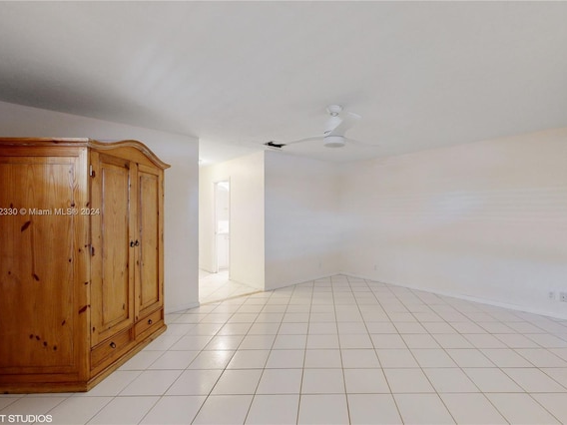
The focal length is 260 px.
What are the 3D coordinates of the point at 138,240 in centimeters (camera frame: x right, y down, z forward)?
(-143, 28, 263)

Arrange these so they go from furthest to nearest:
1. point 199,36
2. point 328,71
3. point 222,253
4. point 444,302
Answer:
point 222,253, point 444,302, point 328,71, point 199,36

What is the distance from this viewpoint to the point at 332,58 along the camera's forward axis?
1.81 metres

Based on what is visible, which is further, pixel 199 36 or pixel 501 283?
pixel 501 283

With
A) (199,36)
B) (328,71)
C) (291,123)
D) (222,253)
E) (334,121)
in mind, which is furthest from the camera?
(222,253)

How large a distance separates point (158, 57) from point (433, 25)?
5.85 ft

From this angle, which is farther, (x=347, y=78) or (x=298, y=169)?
(x=298, y=169)

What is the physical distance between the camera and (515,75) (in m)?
2.00

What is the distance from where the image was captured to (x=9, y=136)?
8.45 ft

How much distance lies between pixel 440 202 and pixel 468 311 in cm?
172

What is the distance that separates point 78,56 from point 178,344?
2613 mm

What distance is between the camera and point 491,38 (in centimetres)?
158

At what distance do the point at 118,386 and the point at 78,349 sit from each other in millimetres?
416

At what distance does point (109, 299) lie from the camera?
2.27 m

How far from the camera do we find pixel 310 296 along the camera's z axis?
417 centimetres

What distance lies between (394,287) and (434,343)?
2082 mm

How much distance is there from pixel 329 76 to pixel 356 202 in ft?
12.1

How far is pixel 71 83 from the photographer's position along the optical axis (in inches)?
88.5

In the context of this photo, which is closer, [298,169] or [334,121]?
[334,121]

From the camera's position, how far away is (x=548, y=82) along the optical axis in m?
2.11

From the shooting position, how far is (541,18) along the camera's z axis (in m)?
1.41

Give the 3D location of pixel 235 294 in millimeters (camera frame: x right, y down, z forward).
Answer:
(-787, 1366, 4349)

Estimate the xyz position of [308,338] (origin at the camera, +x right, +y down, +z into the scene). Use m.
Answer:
(0.28, 1.35, 2.78)
